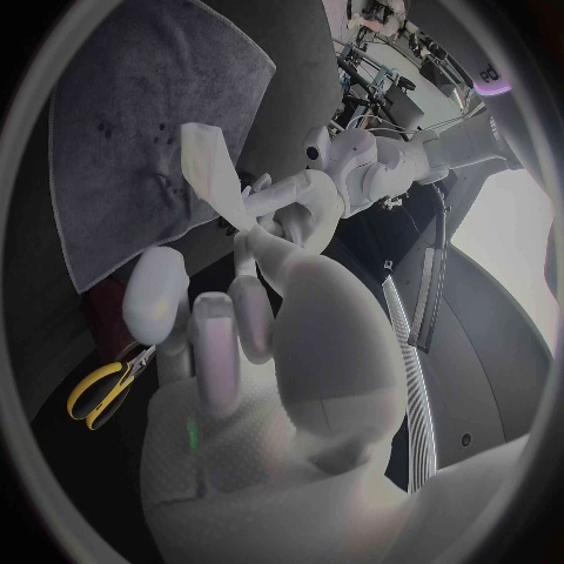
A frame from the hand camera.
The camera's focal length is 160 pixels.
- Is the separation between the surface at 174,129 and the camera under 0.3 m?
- Yes
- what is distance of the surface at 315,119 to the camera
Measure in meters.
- 0.411 m
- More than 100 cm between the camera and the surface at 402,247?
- Yes
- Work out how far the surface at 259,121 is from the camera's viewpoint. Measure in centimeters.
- 25.9 cm
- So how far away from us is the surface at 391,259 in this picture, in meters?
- 1.918 m
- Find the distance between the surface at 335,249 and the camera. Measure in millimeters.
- 1820 mm
